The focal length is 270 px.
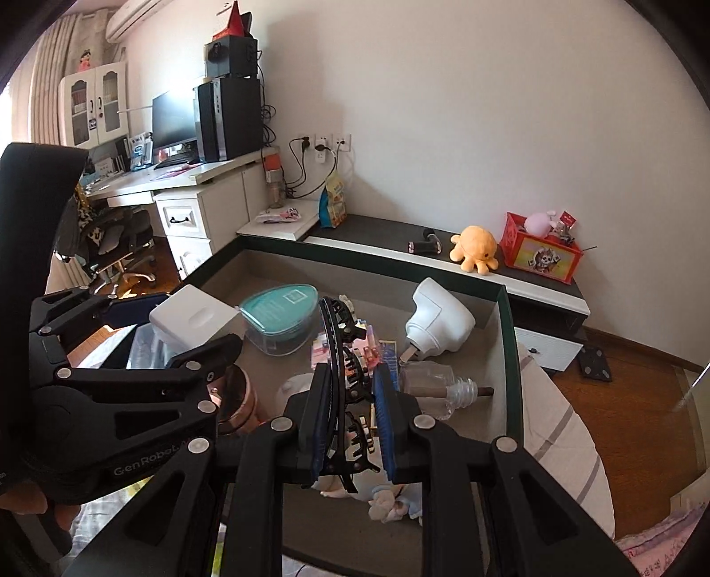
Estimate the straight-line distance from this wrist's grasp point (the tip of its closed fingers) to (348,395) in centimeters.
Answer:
2.2

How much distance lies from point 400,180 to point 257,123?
696 mm

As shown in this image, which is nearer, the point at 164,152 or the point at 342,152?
the point at 342,152

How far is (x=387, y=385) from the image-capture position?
3.81 inches

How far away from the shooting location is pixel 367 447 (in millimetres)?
96

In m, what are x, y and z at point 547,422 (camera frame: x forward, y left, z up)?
(0.166, -0.163, -0.097)

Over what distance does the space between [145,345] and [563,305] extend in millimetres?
1116

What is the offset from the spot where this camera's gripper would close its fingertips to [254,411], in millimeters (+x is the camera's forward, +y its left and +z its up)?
(14, 56, -26)

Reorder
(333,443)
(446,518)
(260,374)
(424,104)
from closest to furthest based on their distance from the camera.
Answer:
(446,518) → (333,443) → (260,374) → (424,104)

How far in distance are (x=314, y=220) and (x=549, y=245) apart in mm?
957

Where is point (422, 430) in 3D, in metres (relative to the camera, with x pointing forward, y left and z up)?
(0.071, -0.021, -0.037)

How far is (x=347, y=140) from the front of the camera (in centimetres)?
103.6

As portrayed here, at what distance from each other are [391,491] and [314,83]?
1.33 metres

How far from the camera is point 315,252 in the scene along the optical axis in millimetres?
264

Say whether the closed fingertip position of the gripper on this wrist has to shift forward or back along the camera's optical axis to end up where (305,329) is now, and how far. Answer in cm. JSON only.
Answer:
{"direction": "forward", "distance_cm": 9.3}

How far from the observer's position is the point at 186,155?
1.11 m

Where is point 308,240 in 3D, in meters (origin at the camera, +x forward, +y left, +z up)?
(1.042, 0.163, 0.249)

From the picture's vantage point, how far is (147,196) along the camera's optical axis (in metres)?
0.85

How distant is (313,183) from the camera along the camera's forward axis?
3.896 ft

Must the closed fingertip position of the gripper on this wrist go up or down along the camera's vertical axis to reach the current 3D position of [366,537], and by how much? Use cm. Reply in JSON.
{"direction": "down", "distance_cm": 9.9}

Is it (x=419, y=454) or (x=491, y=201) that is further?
(x=491, y=201)

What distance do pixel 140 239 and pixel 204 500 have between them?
1.76 meters

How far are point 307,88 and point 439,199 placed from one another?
0.78 m

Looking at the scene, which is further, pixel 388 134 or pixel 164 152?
pixel 164 152

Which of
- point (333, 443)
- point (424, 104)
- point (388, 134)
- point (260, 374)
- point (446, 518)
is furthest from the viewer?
point (388, 134)

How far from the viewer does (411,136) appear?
3.120 ft

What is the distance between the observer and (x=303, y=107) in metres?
0.98
